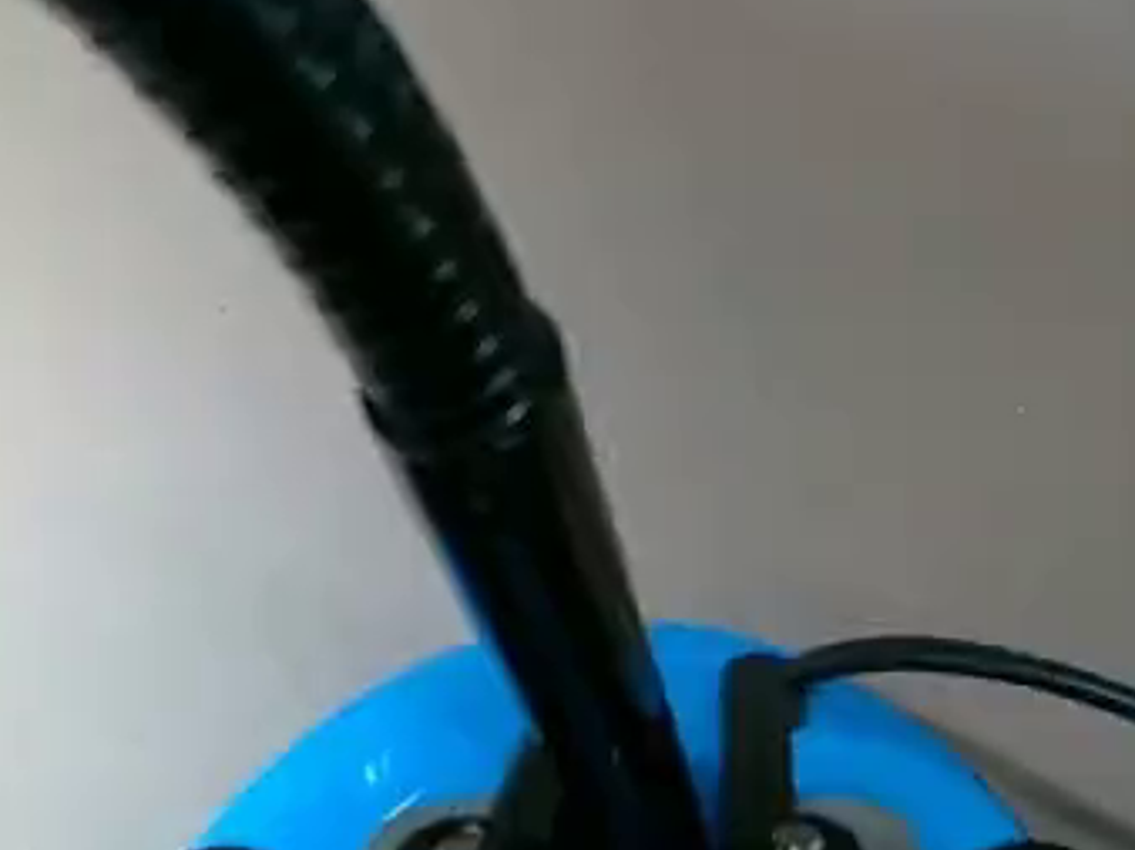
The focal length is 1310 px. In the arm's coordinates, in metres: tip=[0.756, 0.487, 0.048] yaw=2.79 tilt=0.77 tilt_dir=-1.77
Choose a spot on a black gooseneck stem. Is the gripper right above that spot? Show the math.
Black gooseneck stem: at (324, 189)
Spot straight below the gripper: (705, 773)
Error right in the image ≈ 0.008 m, after correcting for the viewing angle (in raw pixels, the point is left of the landing spot)
Error up in the image ≈ -0.014 m, after correcting for the viewing angle (in raw pixels, the point is above the landing spot)
Image right, in the arm's axes = (cos(yaw), sin(yaw)) = (cos(2.79), sin(2.79)) = (-0.939, 0.344)
Image up, in the arm's axes = (-sin(yaw), cos(yaw)) = (-0.344, -0.939)
Move = error right × image right + error up × image up = 0.008 × (-0.939, 0.344) + (-0.014) × (-0.344, -0.939) = (-0.003, 0.016) m
Goal = tip + move = (0.756, 0.487) + (-0.003, 0.016) = (0.753, 0.503) m
Length of the move = √((-0.003)² + 0.016²) = 0.016 m
Lined up (within 0.02 m)? 0.016 < 0.02, so yes
